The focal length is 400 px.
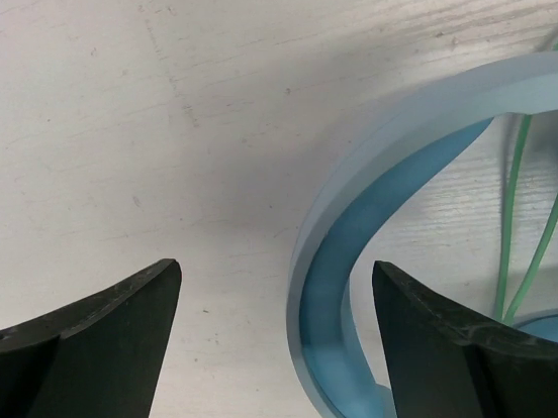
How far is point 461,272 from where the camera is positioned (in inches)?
8.06

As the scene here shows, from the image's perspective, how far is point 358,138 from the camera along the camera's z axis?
0.20 meters

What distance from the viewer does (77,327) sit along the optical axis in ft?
0.28

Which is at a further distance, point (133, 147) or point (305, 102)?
point (133, 147)

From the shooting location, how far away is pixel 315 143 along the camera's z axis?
7.96 inches

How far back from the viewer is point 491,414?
0.06m

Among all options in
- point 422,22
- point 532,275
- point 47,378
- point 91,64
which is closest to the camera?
point 47,378

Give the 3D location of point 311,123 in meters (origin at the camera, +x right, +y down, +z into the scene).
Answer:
(0.016, -0.042, 0.199)

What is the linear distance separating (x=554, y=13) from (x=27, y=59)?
26.1 cm

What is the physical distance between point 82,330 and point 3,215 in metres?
0.24

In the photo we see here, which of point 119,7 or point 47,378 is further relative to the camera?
point 119,7

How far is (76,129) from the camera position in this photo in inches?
9.23

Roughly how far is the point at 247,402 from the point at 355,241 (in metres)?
0.19

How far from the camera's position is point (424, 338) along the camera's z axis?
3.74 inches

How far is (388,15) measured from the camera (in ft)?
0.58

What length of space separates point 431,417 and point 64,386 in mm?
82

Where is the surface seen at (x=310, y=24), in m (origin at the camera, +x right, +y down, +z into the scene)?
(0.015, -0.085, 0.185)
